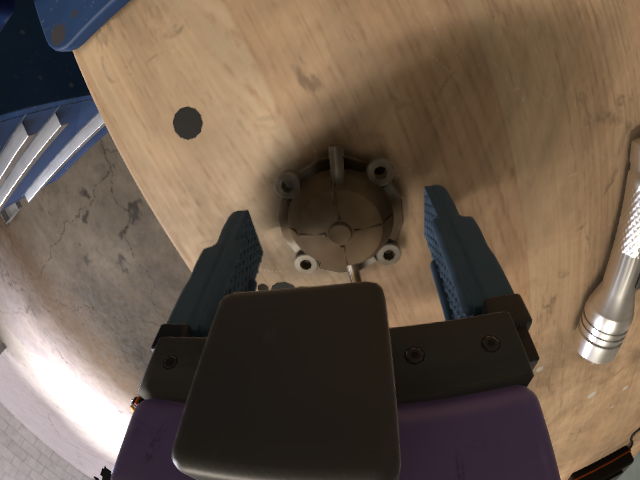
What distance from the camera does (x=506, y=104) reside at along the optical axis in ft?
0.456

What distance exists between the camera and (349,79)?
0.468 ft

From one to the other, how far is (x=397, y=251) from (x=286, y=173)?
73 mm

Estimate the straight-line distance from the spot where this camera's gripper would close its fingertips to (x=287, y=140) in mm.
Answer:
49

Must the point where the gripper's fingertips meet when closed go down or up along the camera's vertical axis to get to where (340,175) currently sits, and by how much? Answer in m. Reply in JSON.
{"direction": "up", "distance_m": 0.021}

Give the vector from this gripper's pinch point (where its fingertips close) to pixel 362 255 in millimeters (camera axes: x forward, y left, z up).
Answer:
(5, -13, -17)

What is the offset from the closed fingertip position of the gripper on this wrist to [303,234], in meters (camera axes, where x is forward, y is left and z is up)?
(0.002, 0.017, -0.007)

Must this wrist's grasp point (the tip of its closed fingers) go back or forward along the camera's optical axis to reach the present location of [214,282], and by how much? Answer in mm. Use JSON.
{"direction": "back", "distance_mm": 44}

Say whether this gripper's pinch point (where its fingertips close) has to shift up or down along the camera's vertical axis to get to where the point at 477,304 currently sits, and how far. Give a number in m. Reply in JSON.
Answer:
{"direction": "down", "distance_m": 0.028}

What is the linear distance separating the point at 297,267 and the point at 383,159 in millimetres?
77

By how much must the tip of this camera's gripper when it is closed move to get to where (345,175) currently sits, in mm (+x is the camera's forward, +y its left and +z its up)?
(-4, -3, 22)

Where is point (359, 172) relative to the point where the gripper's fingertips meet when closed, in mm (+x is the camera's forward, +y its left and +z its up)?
(-2, -11, 24)

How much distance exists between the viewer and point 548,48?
4.73 inches

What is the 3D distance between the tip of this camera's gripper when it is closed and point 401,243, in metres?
0.047

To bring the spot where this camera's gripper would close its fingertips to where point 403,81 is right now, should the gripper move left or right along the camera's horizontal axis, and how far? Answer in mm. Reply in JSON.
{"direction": "right", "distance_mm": 32}

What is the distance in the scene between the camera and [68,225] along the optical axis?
125.2 centimetres

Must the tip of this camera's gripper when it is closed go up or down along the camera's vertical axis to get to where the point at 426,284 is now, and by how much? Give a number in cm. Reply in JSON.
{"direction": "down", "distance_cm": 3.7}

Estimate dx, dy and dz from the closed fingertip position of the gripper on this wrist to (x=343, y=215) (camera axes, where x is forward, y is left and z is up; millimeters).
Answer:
(-6, -2, 2)

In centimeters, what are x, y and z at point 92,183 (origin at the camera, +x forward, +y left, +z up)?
(113.9, 98.9, 24.6)

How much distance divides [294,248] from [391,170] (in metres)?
0.069
